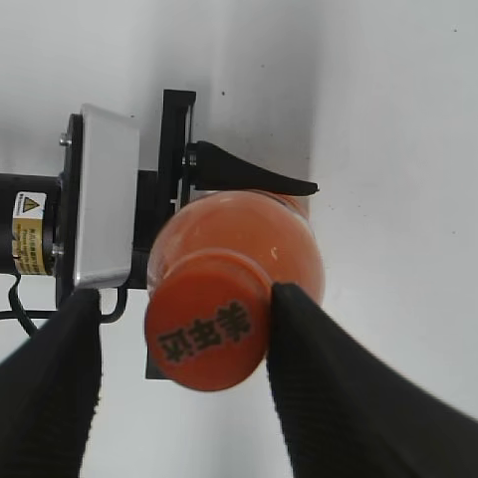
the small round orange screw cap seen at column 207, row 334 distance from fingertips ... 1.3 cm.
